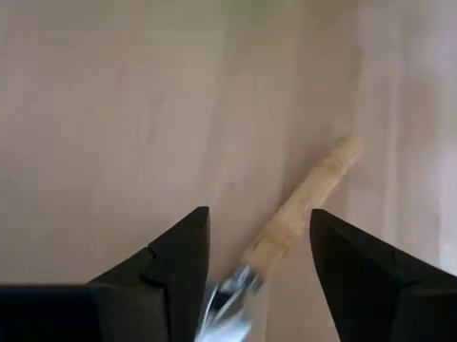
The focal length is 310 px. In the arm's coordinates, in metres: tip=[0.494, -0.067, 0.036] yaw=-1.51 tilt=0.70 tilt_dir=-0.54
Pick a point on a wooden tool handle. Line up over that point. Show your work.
Wooden tool handle: pixel (284, 231)
Going straight down, the gripper lands at: (214, 225)
Gap right in the picture ≈ 0.039 m
Gap up in the picture ≈ -0.002 m
Picture right, in the arm's axes = (cos(yaw), sin(yaw)) = (cos(-1.51), sin(-1.51)) = (0.061, -0.998)
Picture up, in the arm's axes = (-sin(yaw), cos(yaw)) = (0.998, 0.061)
Move = gap right × picture right + gap up × picture up = 0.039 × (0.061, -0.998) + (-0.002) × (0.998, 0.061) = (0.000, -0.039) m
Goal = tip + move = (0.494, -0.067) + (0.000, -0.039) = (0.494, -0.106) m
Length of the move = √(0.000² + (-0.039)²) = 0.039 m
Lined up before moving (within 0.02 m)? 0.039 ≥ 0.02, so no
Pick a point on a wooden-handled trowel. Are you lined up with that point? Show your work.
Wooden-handled trowel: pixel (227, 323)
Going straight down, the gripper lands at: (214, 225)
Gap right in the picture ≈ 0.006 m
Gap up in the picture ≈ -0.044 m
Picture right, in the arm's axes = (cos(yaw), sin(yaw)) = (cos(-1.51), sin(-1.51)) = (0.061, -0.998)
Picture up, in the arm's axes = (-sin(yaw), cos(yaw)) = (0.998, 0.061)
Move = gap right × picture right + gap up × picture up = 0.006 × (0.061, -0.998) + (-0.044) × (0.998, 0.061) = (-0.044, -0.009) m
Goal = tip + move = (0.494, -0.067) + (-0.044, -0.009) = (0.450, -0.076) m
Length of the move = √((-0.044)² + (-0.009)²) = 0.045 m
Lined up (within 0.02 m)? 0.045 ≥ 0.02, so no
